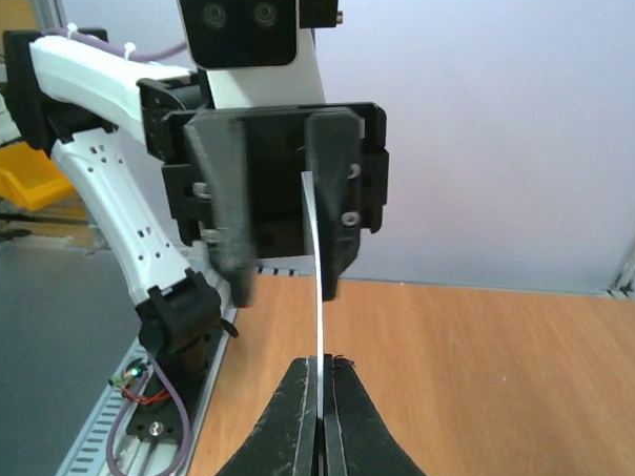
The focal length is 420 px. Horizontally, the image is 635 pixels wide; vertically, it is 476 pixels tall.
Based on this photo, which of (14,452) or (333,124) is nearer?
(333,124)

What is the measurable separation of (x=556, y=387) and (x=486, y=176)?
1.132 ft

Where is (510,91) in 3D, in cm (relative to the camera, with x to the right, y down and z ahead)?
(29.7, -22.5, 63.0)

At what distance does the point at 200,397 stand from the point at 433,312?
1.262ft

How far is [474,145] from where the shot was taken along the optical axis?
67.9 centimetres

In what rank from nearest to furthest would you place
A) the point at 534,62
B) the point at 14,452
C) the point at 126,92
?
the point at 126,92 < the point at 14,452 < the point at 534,62

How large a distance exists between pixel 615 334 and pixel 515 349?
0.186 metres

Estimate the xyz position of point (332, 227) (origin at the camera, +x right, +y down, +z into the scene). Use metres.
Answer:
(0.005, -0.003, 0.126)

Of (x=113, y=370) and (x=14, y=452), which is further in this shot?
(x=113, y=370)

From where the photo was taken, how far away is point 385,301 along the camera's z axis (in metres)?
0.700

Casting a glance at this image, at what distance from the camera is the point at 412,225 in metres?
0.763

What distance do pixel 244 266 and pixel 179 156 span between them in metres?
0.086

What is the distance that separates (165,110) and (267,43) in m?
0.154

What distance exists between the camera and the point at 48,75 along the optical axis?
38.1cm

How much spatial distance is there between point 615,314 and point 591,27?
463mm

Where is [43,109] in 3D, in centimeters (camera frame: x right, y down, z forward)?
(-27.2, -12.7, 40.5)

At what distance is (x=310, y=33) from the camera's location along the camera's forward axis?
168 mm

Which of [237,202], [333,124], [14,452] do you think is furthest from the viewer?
[14,452]

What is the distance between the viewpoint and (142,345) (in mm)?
477

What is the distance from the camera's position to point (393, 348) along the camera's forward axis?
60.8 centimetres

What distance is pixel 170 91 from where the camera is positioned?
286mm

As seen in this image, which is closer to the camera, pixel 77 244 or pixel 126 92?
pixel 126 92

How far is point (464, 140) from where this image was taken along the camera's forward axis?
674 millimetres
